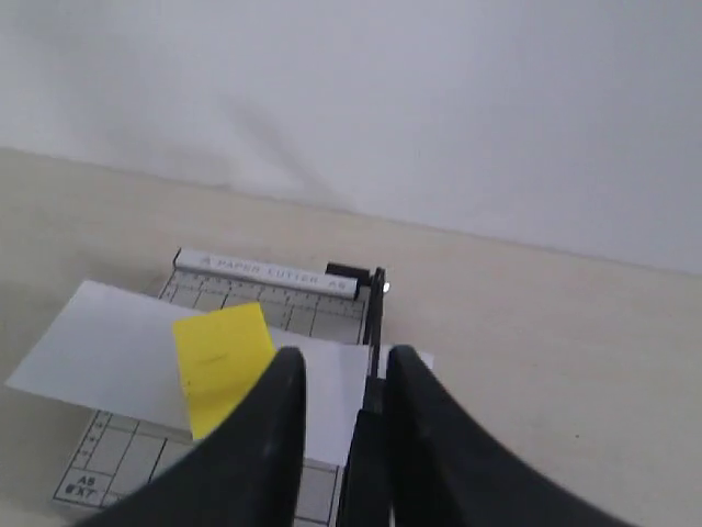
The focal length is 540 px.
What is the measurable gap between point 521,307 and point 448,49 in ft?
0.823

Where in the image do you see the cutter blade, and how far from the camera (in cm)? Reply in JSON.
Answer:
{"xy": [376, 318], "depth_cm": 45.3}

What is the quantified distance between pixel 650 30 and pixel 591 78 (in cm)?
5.3

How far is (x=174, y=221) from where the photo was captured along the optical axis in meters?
0.581

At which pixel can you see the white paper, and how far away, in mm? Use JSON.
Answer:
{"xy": [110, 351], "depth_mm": 412}

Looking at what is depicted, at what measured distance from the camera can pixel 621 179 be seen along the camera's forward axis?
51.2 centimetres

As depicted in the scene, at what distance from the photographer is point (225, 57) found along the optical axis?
0.501 meters

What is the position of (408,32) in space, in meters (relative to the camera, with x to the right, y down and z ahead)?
(0.049, -0.174, 0.452)

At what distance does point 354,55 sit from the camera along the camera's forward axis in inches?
18.71

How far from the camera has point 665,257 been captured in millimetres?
569

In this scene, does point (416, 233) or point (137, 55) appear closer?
point (137, 55)

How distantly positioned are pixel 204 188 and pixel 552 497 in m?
0.597

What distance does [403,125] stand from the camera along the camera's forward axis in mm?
516

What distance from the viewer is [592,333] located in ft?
1.675

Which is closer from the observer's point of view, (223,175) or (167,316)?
(167,316)

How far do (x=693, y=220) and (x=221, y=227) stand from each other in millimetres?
474

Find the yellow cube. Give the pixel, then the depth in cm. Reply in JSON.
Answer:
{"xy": [223, 362], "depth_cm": 34.7}

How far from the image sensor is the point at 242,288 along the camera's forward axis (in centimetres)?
47.0

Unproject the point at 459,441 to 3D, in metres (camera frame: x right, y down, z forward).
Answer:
(0.016, 0.029, 0.080)
